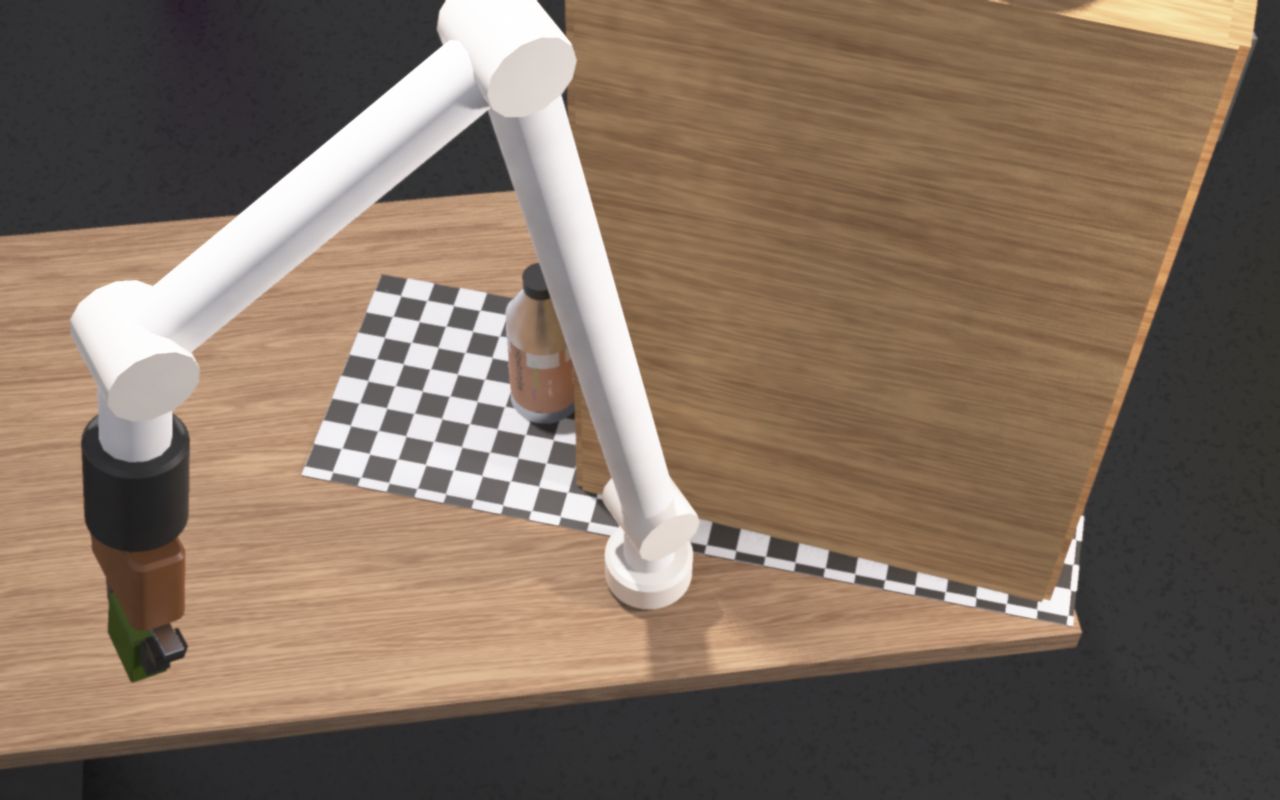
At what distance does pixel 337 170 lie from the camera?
41.38 inches

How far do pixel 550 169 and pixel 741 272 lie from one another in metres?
0.281

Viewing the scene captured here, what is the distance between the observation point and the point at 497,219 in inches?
72.18

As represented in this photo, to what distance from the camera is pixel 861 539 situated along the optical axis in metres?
1.587

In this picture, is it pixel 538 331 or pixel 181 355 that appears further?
pixel 538 331

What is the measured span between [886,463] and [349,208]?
58.0 cm

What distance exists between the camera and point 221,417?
5.545ft

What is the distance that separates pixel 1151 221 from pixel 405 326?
0.760 m

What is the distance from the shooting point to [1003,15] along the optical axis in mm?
1120

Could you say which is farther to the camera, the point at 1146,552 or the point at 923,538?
the point at 1146,552

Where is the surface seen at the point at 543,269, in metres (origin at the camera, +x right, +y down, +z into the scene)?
(-0.061, -0.083, 1.215)

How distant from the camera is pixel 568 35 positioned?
1235 millimetres

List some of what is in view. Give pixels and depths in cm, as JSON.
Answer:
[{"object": "bottle", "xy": [538, 353], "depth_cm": 160.8}]

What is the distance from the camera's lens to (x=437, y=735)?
2472 mm

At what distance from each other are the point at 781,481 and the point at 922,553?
0.134 m

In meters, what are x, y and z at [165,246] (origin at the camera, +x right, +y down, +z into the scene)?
(-0.446, -0.144, 1.807)

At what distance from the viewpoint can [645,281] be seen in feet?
4.601

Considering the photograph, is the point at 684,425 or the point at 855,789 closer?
the point at 684,425
